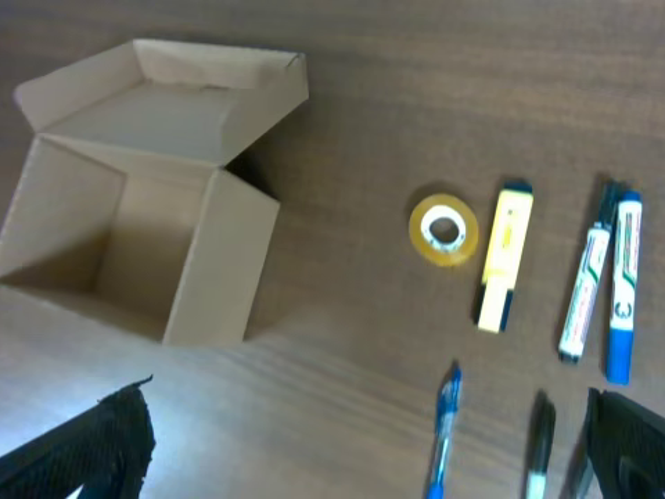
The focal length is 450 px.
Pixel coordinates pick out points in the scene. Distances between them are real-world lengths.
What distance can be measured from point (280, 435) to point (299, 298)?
0.390 feet

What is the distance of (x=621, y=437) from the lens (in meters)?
0.08

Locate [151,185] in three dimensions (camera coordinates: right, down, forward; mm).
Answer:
(-187, -67, 486)

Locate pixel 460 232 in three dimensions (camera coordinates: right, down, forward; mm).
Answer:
(101, -14, 346)

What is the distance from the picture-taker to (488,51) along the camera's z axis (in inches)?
14.96

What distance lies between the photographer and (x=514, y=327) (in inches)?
13.35

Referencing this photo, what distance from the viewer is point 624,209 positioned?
31.0cm

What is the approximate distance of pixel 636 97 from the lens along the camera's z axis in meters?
0.33

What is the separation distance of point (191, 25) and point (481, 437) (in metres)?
0.50

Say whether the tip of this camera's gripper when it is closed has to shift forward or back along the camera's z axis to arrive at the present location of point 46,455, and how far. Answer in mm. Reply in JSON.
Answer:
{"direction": "back", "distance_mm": 25}

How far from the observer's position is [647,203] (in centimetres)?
31.8

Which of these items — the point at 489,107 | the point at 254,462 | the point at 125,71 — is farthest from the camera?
the point at 125,71

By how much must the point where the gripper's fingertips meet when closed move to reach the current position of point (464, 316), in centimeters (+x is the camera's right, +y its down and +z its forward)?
(9.8, 2.0, 25.9)

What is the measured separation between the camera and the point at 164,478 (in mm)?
427

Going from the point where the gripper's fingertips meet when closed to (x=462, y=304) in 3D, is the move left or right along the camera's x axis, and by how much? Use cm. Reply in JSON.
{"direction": "right", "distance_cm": 9.7}

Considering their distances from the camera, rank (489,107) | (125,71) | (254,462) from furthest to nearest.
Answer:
(125,71) → (254,462) → (489,107)

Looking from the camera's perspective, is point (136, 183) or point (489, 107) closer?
point (489, 107)

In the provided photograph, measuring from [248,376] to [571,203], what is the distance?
312mm

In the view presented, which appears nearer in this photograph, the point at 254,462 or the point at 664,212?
the point at 664,212

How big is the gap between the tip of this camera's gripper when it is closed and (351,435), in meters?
0.30

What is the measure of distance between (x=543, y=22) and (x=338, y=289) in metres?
0.29

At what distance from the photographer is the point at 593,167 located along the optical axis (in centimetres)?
33.6

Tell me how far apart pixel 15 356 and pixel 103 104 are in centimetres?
29.0

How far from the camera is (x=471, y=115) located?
0.38 meters

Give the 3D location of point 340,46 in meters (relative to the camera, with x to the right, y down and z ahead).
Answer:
(0.008, -0.196, 0.433)

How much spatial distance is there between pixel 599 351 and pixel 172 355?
0.37 m

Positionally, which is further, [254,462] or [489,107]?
[254,462]
